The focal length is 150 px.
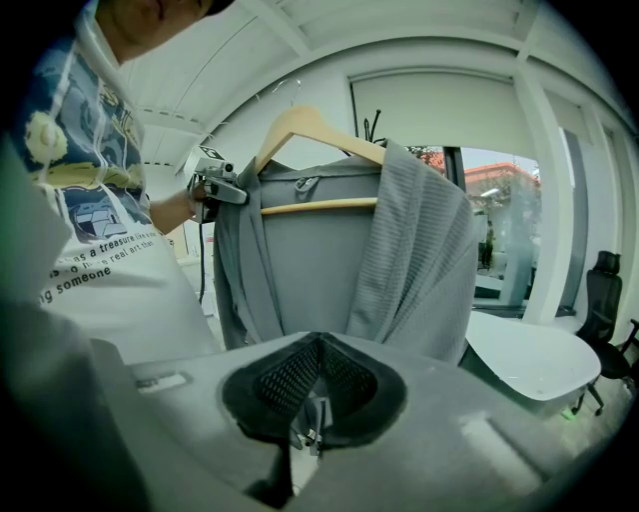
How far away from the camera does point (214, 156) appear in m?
0.249

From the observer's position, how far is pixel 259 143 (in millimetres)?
1178

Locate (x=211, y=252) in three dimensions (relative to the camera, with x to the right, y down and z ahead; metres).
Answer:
(-1.252, -0.033, 1.498)

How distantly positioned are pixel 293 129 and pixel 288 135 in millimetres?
11

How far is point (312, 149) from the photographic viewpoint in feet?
3.192

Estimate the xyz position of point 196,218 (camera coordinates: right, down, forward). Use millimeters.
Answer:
(-273, -81, 270)

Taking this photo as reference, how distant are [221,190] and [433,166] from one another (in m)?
1.339

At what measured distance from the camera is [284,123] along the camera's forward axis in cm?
17.7

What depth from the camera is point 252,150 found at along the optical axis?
1.229 metres

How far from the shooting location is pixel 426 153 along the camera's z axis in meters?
0.880

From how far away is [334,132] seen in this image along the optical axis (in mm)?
155

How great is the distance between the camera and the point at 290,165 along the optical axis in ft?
3.530

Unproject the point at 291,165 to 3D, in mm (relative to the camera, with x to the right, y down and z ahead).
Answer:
(-237, -705, 1072)

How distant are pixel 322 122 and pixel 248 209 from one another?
0.585 feet

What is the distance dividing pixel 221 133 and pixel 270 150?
2249mm

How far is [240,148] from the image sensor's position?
1.303m

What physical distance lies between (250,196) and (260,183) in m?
0.029
